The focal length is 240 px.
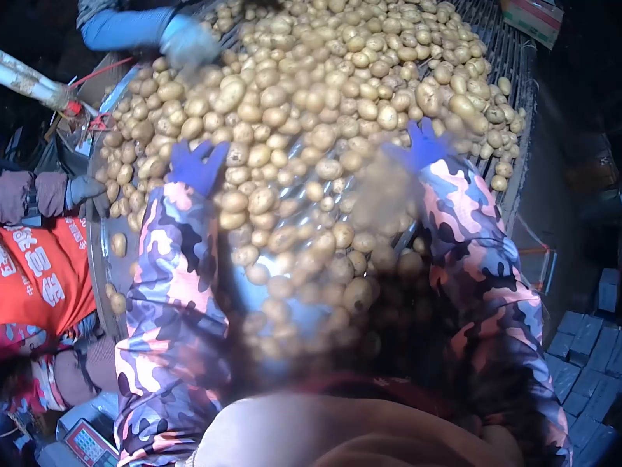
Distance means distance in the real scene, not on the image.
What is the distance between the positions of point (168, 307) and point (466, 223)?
38.2cm

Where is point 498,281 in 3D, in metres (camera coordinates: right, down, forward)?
(0.230, 0.057, 0.222)

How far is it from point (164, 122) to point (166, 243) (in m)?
0.288

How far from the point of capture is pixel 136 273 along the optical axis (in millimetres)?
275

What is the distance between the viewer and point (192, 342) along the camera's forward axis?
23.2 cm

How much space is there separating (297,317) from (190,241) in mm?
256

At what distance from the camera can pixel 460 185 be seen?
0.286m

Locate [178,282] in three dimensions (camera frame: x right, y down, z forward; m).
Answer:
(-0.162, 0.060, 0.257)

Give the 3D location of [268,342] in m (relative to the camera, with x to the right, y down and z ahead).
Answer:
(-0.084, 0.212, 0.429)

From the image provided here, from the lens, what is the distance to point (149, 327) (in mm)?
225

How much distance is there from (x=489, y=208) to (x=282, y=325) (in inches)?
16.03

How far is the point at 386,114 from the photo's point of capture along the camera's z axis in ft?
1.274

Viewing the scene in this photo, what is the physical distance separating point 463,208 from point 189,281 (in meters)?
0.365

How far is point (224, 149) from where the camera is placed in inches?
14.07

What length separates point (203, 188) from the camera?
0.339 meters

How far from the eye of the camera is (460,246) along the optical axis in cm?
27.2

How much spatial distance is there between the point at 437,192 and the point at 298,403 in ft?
1.013

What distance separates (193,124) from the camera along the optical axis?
376 millimetres
